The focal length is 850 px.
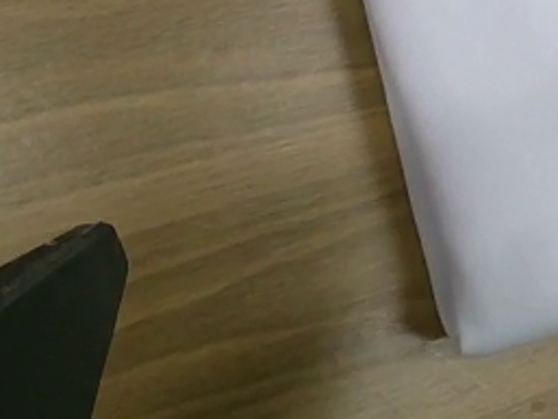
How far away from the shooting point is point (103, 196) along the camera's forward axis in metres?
0.189

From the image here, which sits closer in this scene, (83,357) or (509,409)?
(83,357)

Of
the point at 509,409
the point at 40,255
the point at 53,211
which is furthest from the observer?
the point at 509,409

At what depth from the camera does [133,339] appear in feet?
0.625

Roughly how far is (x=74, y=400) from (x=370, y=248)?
86mm

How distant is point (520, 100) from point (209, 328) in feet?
0.291

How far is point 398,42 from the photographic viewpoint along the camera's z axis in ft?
0.628

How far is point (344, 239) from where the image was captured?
20.1 centimetres

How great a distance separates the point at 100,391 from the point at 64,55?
72mm

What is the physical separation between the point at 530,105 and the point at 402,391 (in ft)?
0.246

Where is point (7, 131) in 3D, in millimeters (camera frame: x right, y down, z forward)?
(-56, -17, 185)

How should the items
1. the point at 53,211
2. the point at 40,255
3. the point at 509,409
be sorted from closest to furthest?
1. the point at 40,255
2. the point at 53,211
3. the point at 509,409

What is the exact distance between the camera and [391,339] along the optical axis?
0.669 ft

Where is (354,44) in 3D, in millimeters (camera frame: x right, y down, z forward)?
(18, -40, 202)

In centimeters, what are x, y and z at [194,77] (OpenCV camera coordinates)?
(-1.9, -3.0, 19.3)

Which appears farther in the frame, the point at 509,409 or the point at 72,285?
the point at 509,409

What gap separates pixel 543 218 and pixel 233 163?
0.074 m

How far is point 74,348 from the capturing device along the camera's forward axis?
0.137 m

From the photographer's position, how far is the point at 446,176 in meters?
0.193

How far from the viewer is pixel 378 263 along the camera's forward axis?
7.99 inches

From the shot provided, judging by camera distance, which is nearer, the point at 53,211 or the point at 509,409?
the point at 53,211

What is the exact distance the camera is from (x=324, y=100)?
200mm

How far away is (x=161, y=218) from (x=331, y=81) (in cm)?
5.0
